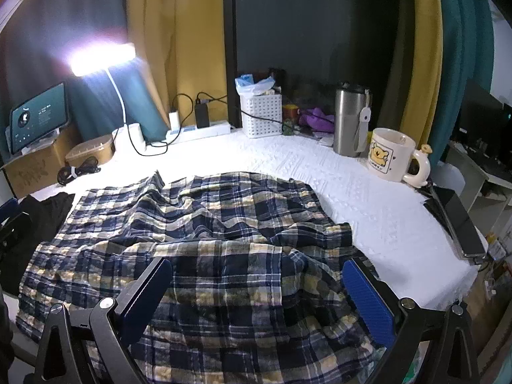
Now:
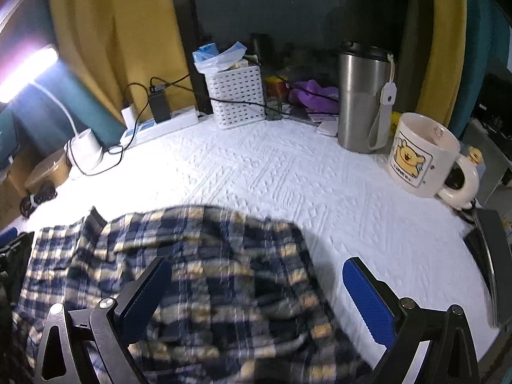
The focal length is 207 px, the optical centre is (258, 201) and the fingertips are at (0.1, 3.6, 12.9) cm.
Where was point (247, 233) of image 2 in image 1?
[278, 185]
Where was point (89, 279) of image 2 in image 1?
[156, 210]
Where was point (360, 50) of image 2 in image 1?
[349, 87]
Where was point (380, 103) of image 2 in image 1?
[359, 120]
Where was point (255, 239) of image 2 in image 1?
[283, 187]
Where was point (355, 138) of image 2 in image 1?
[345, 146]
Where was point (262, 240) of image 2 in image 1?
[288, 189]
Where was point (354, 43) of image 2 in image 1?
[345, 82]
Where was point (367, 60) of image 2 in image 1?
[353, 93]
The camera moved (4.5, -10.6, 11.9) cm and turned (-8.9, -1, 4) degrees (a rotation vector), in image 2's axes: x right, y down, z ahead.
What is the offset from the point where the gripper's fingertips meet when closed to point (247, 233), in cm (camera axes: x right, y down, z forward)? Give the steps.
In image 1: (278, 185)
Lens distortion: small
Without the rotation = (278, 185) rotated by (8.9, 1, -4) degrees = (280, 150)
Shift in y = 150 - 233 = -83 px
Pixels from centre = 150 - 201 = -51 px
Depth = (focal length * move down - pixels from centre * move ahead) / shift = (207 * (-10.6) - (-51) * 11.9) / (-83) = (-2194.2 - (-606.9)) / (-83) = -1587.3 / (-83) = 19.1 cm
Right of the camera = (x - centre x) * depth / focal length = (247 - 258) * 19.1 / 207 = -1.0 cm
Down from the camera = (y - centre y) * depth / focal length = (233 - 201) * 19.1 / 207 = 3.0 cm
Offset = (right, down, depth) - fingertips = (-1.0, 3.0, 19.1) - (0.1, 3.6, 12.9) = (-1.1, -0.6, 6.2) cm
Is that point where the fingertips would close? no
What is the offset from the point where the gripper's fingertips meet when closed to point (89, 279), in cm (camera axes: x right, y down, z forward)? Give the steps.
In image 1: (156, 210)
Lens distortion: too large to triangulate
Estimated depth ≈ 15.9 cm
Right of the camera ≈ -18.8 cm
Down from the camera ≈ 8.7 cm
Offset = (right, down, depth) - fingertips = (-18.8, 8.7, 15.9) - (0.1, 3.6, 12.9) = (-18.9, 5.1, 3.0) cm
Is that point where the fingertips would close? no
